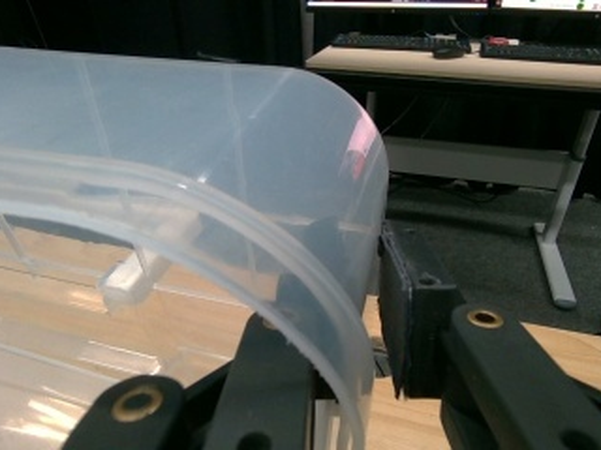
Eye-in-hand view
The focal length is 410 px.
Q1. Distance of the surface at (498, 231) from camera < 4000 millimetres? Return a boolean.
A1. True

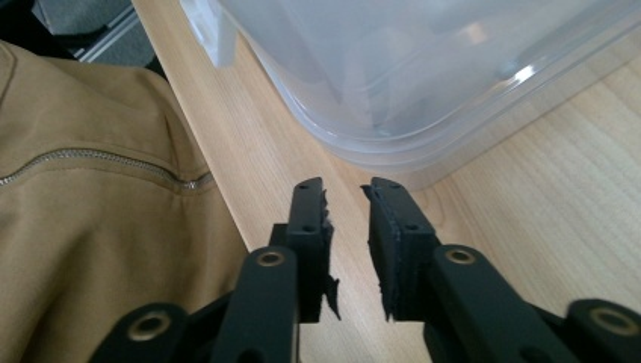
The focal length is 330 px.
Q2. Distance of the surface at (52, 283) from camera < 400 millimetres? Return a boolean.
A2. True

